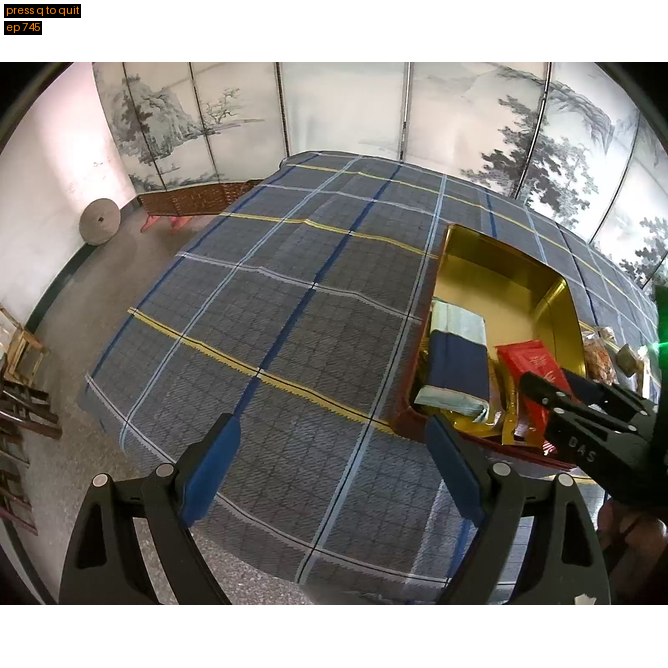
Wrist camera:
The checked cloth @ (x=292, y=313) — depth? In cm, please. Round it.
approx. 25 cm
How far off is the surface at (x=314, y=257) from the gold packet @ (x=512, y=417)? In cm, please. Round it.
approx. 26 cm
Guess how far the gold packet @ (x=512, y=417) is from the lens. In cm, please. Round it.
approx. 16 cm
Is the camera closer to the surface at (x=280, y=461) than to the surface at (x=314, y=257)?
yep
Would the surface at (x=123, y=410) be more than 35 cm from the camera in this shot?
nope
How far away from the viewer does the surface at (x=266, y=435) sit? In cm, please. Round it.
approx. 19 cm
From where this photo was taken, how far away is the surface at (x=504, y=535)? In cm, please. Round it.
approx. 4 cm
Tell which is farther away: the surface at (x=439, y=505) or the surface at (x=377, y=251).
the surface at (x=377, y=251)
